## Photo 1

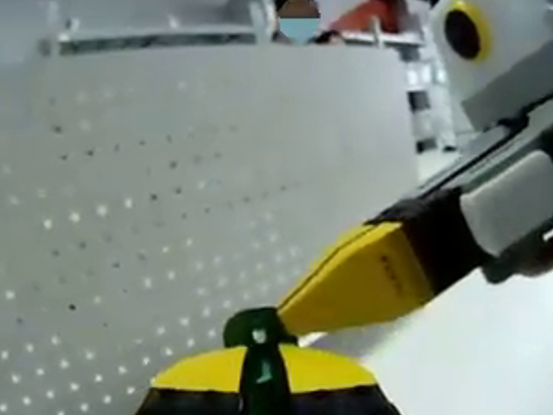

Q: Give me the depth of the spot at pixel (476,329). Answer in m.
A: 0.412m
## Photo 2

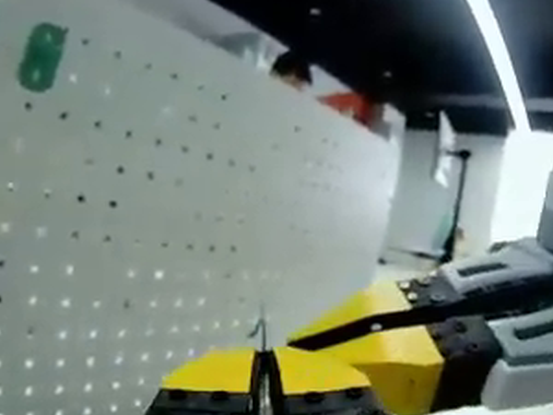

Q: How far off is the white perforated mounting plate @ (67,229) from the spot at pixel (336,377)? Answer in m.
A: 0.219m
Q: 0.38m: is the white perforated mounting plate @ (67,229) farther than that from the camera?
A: nope
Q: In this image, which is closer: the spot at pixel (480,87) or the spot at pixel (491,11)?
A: the spot at pixel (491,11)
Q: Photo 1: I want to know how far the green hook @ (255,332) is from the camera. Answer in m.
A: 0.122m
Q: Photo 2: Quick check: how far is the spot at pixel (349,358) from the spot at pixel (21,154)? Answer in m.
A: 0.217m
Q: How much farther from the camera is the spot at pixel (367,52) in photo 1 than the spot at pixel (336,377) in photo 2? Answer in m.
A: 0.457m
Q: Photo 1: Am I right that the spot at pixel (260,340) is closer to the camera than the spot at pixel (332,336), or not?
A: yep
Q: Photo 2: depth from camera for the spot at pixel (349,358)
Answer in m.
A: 0.115m
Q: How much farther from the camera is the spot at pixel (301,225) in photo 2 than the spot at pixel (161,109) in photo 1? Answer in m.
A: 0.082m
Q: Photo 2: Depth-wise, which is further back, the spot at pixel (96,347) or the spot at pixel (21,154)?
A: the spot at pixel (96,347)
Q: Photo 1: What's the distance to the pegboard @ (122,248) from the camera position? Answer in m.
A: 0.337m
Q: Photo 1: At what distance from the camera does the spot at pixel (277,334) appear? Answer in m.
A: 0.123m
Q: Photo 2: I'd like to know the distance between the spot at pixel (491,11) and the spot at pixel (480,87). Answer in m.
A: 2.134m
